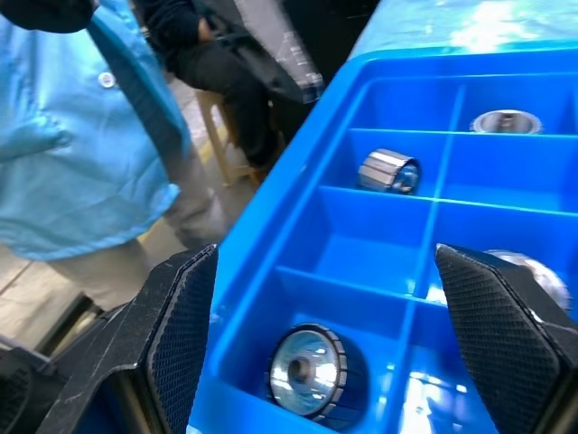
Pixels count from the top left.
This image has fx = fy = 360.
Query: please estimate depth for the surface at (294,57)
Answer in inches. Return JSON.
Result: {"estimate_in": 4}
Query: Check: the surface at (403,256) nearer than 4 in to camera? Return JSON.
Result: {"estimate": false}
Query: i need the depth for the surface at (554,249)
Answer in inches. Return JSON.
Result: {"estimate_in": 6}
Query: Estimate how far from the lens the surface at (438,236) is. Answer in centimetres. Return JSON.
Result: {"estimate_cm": 16}
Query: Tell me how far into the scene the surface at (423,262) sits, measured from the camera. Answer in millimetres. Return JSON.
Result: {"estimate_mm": 139}
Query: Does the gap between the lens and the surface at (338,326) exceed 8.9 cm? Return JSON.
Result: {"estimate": true}
